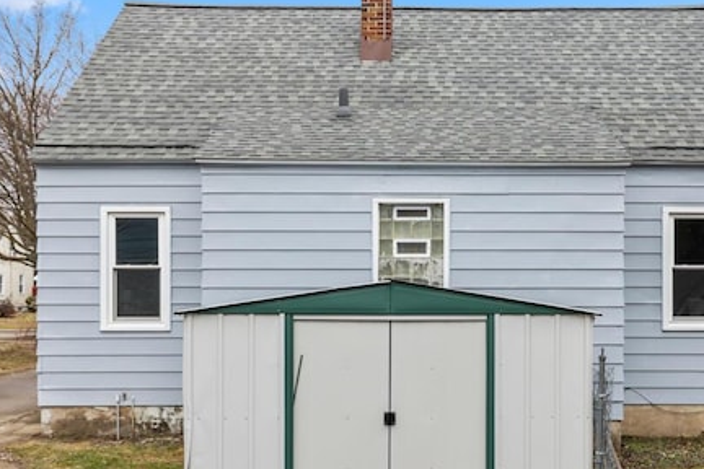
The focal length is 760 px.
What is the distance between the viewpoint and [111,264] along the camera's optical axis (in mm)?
10243

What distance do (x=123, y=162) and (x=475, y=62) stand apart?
527 centimetres

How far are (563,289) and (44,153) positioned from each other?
6.75 meters

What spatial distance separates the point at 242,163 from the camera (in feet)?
30.7

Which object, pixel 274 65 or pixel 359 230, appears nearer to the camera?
pixel 359 230

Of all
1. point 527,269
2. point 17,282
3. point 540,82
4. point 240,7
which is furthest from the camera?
point 17,282

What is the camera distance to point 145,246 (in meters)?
10.3

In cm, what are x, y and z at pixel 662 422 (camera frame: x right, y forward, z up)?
(410, 978, -249)

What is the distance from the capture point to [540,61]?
11.5 meters

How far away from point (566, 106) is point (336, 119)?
10.6ft

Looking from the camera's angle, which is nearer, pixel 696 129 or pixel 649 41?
pixel 696 129

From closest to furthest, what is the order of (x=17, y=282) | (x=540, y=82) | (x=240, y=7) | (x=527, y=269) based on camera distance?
1. (x=527, y=269)
2. (x=540, y=82)
3. (x=240, y=7)
4. (x=17, y=282)

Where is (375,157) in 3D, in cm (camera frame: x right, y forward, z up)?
(30, 934, 95)

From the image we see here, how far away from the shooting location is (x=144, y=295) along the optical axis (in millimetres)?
10303

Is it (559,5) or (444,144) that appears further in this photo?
(559,5)

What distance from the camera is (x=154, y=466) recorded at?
8603 millimetres

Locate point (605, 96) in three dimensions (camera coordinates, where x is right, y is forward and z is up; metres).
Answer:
(3.64, 10.71, 1.98)

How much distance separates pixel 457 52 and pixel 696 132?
378 cm

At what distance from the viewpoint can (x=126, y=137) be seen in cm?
1028

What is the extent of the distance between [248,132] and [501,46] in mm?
4500

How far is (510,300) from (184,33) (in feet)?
26.0

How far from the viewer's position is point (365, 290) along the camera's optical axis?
6870mm

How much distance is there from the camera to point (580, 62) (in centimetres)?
1140
